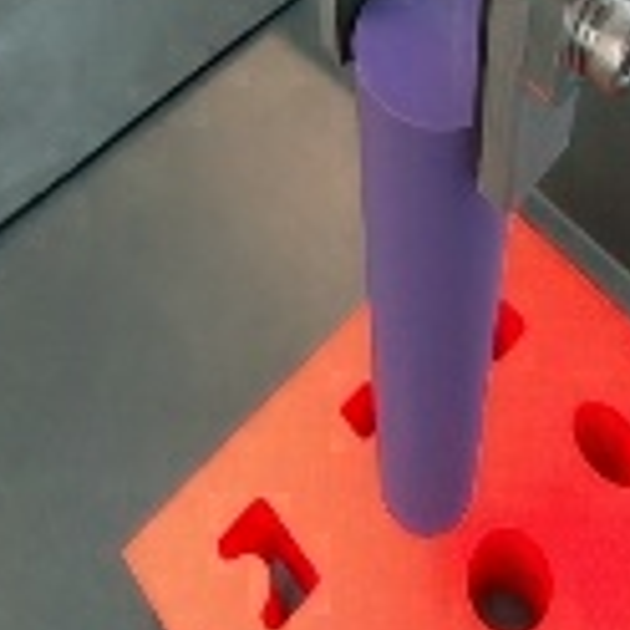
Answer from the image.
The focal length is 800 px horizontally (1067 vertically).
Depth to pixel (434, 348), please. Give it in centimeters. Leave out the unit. 18.2
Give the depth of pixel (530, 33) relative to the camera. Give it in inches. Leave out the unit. 4.2
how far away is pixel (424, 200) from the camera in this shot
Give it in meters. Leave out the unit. 0.146
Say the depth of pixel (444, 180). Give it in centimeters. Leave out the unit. 14.1
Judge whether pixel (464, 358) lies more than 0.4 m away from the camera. Nope.
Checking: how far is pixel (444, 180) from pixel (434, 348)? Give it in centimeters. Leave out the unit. 4.8
